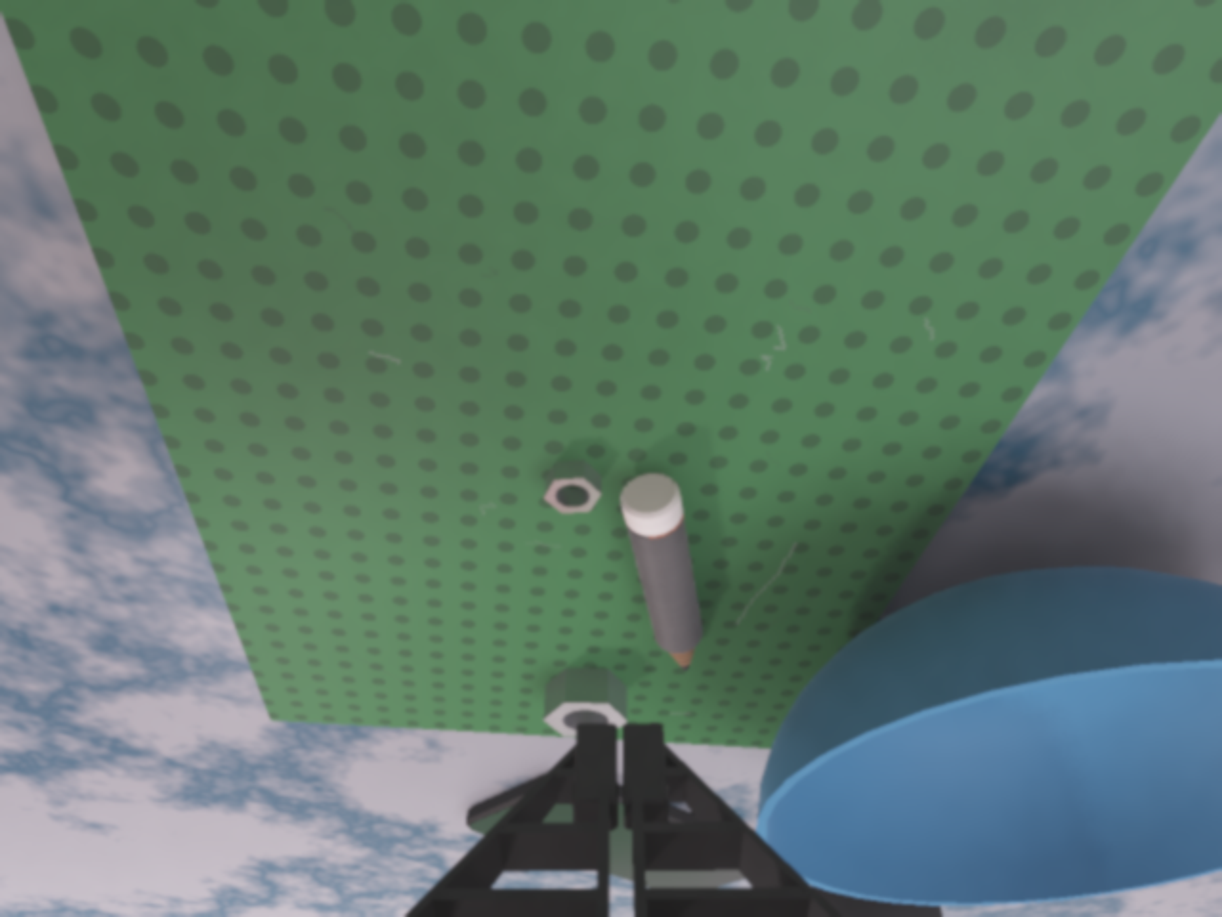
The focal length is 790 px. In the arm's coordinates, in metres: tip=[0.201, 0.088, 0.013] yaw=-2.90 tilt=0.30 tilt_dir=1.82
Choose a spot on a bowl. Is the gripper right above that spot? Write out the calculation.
Bowl: pixel (1011, 759)
Where the gripper would land: (617, 449)
Gap right in the image ≈ 0.147 m
Gap up in the image ≈ -0.152 m
Image right, in the arm's axes = (cos(yaw), sin(yaw)) = (cos(-2.90), sin(-2.90)) = (-0.971, -0.239)
Image up, in the arm's axes = (-sin(yaw), cos(yaw)) = (0.239, -0.971)
Move = gap right × image right + gap up × image up = 0.147 × (-0.971, -0.239) + (-0.152) × (0.239, -0.971) = (-0.179, 0.112) m
Target = tip + move = (0.201, 0.088) + (-0.179, 0.112) = (0.022, 0.200) m
Length of the move = √((-0.179)² + 0.112²) = 0.211 m
Lined up (within 0.02 m)? 0.211 ≥ 0.02, so no
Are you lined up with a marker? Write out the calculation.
Marker: pixel (663, 562)
Where the gripper would land: (617, 449)
Gap right in the image ≈ 0.012 m
Gap up in the image ≈ -0.028 m
Image right, in the arm's axes = (cos(yaw), sin(yaw)) = (cos(-2.90), sin(-2.90)) = (-0.971, -0.239)
Image up, in the arm's axes = (-sin(yaw), cos(yaw)) = (0.239, -0.971)
Move = gap right × image right + gap up × image up = 0.012 × (-0.971, -0.239) + (-0.028) × (0.239, -0.971) = (-0.018, 0.024) m
Target = tip + move = (0.201, 0.088) + (-0.018, 0.024) = (0.183, 0.112) m
Length of the move = √((-0.018)² + 0.024²) = 0.030 m
Lined up (within 0.02 m)? 0.030 ≥ 0.02, so no
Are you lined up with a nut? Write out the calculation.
Nut: pixel (568, 493)
Where the gripper would land: (617, 449)
Gap right in the image ≈ -0.014 m
Gap up in the image ≈ -0.014 m
Image right, in the arm's axes = (cos(yaw), sin(yaw)) = (cos(-2.90), sin(-2.90)) = (-0.971, -0.239)
Image up, in the arm's axes = (-sin(yaw), cos(yaw)) = (0.239, -0.971)
Move = gap right × image right + gap up × image up = -0.014 × (-0.971, -0.239) + (-0.014) × (0.239, -0.971) = (0.010, 0.017) m
Target = tip + move = (0.201, 0.088) + (0.010, 0.017) = (0.211, 0.105) m
Length of the move = √(0.010² + 0.017²) = 0.01972 m
Lined up (within 0.02 m)? 0.01972 < 0.02, so yes
